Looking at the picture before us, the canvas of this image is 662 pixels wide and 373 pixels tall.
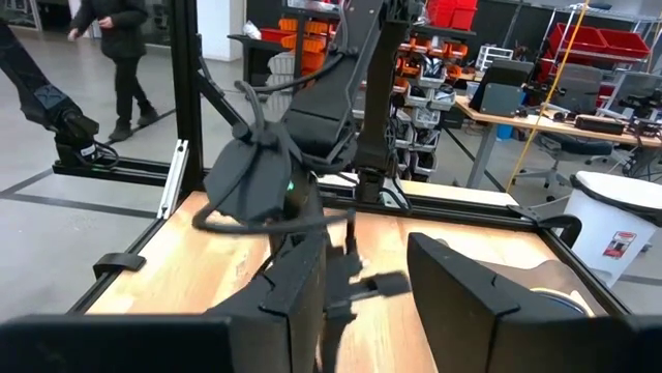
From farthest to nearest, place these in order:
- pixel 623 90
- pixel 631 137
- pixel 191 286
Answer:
1. pixel 623 90
2. pixel 631 137
3. pixel 191 286

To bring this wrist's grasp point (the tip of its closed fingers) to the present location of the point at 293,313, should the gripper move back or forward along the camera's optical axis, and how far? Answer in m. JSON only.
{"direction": "back", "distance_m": 0.047}

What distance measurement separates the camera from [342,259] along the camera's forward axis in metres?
0.25

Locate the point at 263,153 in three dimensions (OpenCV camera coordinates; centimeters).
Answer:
(-5.1, -2.6, 24.6)

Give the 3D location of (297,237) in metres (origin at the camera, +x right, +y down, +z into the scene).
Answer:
(-0.030, 0.042, 0.288)

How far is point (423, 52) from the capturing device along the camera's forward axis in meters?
2.01

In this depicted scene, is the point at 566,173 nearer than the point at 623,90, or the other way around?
the point at 566,173

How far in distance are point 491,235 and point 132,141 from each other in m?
3.06

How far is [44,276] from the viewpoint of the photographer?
1.52m

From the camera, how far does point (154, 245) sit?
52.1 cm

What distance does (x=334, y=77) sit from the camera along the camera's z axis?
1.122 feet

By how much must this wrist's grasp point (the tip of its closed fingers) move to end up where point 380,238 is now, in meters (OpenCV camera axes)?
(0.077, 0.073, 0.504)

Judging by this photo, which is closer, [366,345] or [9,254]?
[366,345]

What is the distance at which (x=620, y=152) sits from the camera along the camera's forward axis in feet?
9.30

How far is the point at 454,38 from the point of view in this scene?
78.88 inches

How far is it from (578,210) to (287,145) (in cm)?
204.5

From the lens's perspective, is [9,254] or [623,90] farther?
[623,90]

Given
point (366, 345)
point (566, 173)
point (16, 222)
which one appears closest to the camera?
point (366, 345)

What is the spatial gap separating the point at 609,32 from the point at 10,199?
18.646 ft

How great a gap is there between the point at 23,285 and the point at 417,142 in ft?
7.34

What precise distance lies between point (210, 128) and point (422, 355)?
3.13 metres

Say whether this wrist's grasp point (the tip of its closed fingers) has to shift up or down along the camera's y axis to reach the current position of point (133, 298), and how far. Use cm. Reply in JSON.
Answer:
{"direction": "down", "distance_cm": 12.2}

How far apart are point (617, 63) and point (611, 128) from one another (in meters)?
2.31

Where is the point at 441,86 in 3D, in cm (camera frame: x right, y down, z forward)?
(69.3, -64.9, 212.5)

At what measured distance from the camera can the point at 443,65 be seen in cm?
205.5

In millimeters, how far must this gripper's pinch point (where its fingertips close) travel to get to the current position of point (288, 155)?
148

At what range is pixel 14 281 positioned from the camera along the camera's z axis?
147.3 cm
